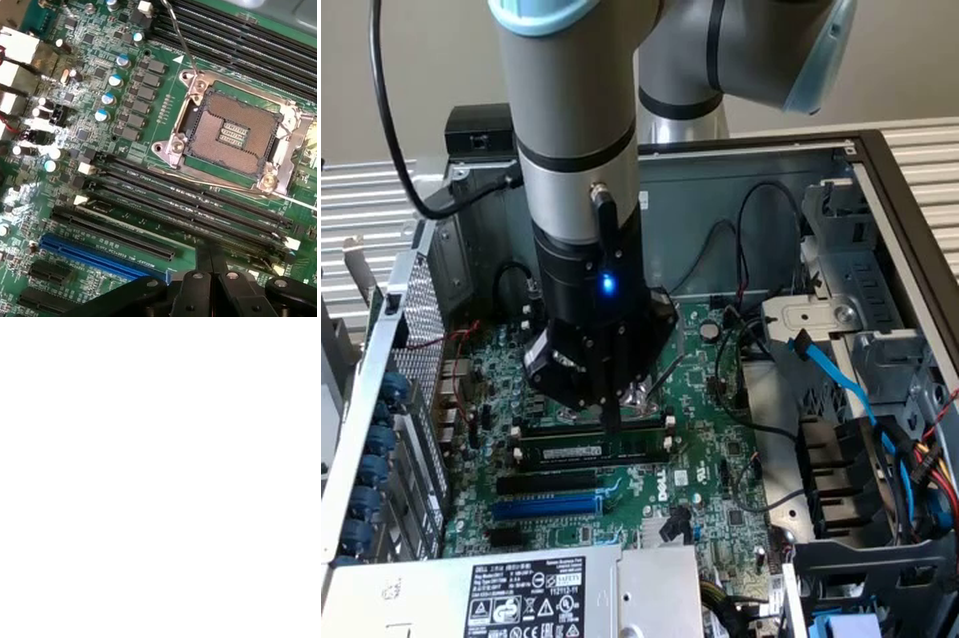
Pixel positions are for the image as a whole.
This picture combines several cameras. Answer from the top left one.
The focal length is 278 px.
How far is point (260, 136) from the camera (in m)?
0.202
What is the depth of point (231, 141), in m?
0.202
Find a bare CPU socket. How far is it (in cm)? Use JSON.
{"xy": [234, 130], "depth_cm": 20.3}
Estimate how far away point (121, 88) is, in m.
0.200
